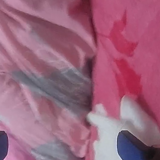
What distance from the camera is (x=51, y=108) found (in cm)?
49.6

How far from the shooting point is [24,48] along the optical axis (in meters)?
0.383

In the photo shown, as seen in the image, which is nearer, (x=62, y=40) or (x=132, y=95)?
(x=132, y=95)

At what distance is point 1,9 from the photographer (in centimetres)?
37.8

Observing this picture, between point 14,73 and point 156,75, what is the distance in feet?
1.088

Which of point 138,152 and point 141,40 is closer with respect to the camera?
point 138,152

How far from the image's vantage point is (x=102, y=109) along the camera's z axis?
1.249 feet

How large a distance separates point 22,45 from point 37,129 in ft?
1.116

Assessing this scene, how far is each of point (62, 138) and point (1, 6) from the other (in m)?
0.386

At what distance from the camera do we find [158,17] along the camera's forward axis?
15.7 cm

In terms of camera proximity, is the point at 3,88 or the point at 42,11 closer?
the point at 42,11

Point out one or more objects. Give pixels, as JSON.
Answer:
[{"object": "white garment", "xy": [111, 146]}]

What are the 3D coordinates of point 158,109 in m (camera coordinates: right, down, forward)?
(0.065, 0.024, 0.179)

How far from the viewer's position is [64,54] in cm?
37.1

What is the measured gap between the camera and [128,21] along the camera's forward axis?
0.720 ft

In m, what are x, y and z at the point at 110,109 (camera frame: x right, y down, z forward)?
(0.046, 0.044, 0.338)

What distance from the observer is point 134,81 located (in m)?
0.229

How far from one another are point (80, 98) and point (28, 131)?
308 mm
